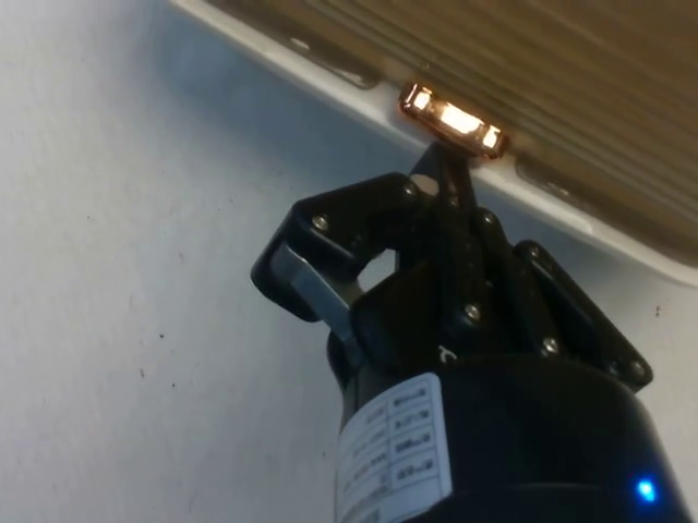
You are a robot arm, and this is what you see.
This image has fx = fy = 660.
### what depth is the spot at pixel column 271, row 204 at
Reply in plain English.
About 37.8 cm.

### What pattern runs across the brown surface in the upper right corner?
It has thin parallel lines or stripes, like wood grain.

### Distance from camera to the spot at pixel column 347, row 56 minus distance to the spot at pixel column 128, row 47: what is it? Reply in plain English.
Depth difference is -12.9 cm.

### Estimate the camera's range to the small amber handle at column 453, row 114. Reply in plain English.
Around 23.3 cm.

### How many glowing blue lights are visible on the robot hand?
One

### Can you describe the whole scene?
A black robotic hand reaches up from the bottom of the view over a pale, lightly speckled surface. Its fingertips are at a shiny copper-coloured piece on the light rim of a brown, striped object in the upper right.

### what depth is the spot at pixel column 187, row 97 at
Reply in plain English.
I'd say 37.1 cm.

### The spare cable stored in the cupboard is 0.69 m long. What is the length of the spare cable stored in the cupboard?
0.69 m

